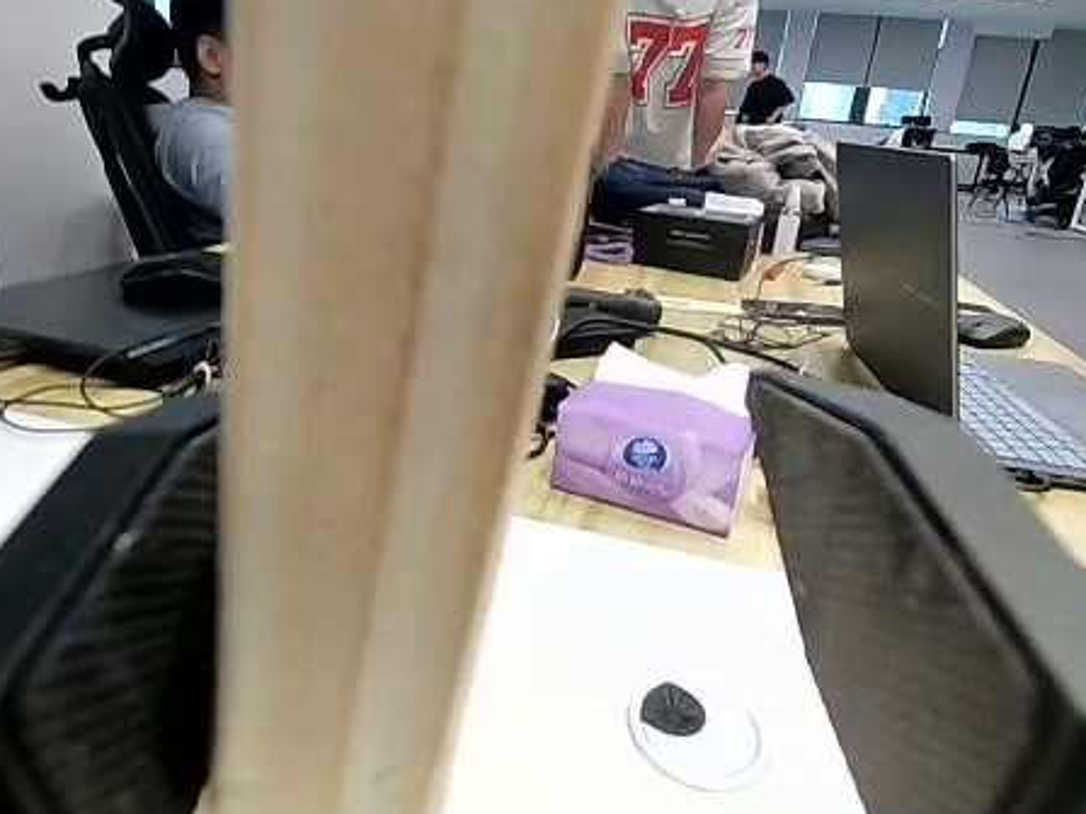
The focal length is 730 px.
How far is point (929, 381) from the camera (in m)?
0.603
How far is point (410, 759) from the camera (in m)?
0.071
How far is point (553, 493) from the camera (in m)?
0.487
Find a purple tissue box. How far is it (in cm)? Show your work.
Pixel: (653, 451)
Opposite edges: (558, 423), (745, 477)
Size in pixels = √((745 - 558)² + (477 - 423)²) = 195 px
Physical size ≈ 12.0 cm
Distance from the camera = focal length · physical size / size in pixels = 730 · 12.0 / 195 = 44.9 cm
